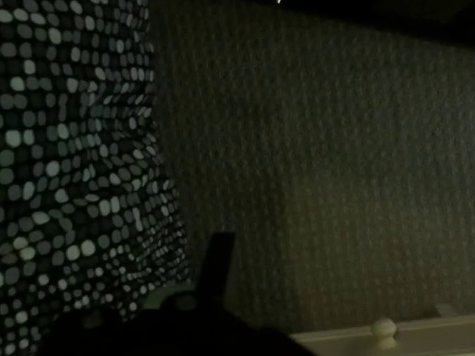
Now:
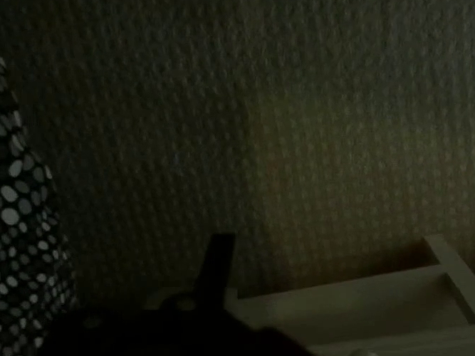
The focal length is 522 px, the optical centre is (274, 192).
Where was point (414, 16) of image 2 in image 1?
[420, 118]
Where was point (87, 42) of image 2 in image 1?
[159, 132]
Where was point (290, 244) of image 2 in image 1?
[316, 308]
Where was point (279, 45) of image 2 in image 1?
[311, 138]
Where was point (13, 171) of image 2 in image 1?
[164, 186]
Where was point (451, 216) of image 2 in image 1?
[457, 286]
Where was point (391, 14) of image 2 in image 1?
[401, 117]
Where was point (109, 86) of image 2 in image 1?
[172, 167]
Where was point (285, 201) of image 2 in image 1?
[313, 268]
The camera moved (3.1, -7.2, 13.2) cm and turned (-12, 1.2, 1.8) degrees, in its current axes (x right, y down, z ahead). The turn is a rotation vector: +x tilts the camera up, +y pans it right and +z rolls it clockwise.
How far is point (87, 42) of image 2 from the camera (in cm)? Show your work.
Same point in image 1: (159, 132)
Lens distortion: small
With the camera's turn undone = (159, 132) rotated by (12, -1.2, -1.8) degrees = (138, 20)
Shift in x = 138 - 87 = 51 px
Pixels from centre = 138 - 274 = -136 px
Depth = (focal length * move right - pixels from centre * move ahead) / shift = (522 * 3.1 - (-136) * 13.2) / 51 = (1618.2 - (-1795.2)) / 51 = 3413.4 / 51 = 66.9 cm
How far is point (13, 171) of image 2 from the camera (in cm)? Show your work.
Same point in image 1: (164, 186)
Lens distortion: small
With the camera's turn undone = (164, 186) rotated by (12, -1.2, -1.8) degrees = (148, 78)
Shift in x = 148 - 13 = 135 px
Pixels from centre = 148 - 274 = -126 px
Depth = (focal length * move right - pixels from centre * move ahead) / shift = (522 * 3.1 - (-126) * 13.2) / 135 = (1618.2 - (-1663.2)) / 135 = 3281.4 / 135 = 24.3 cm
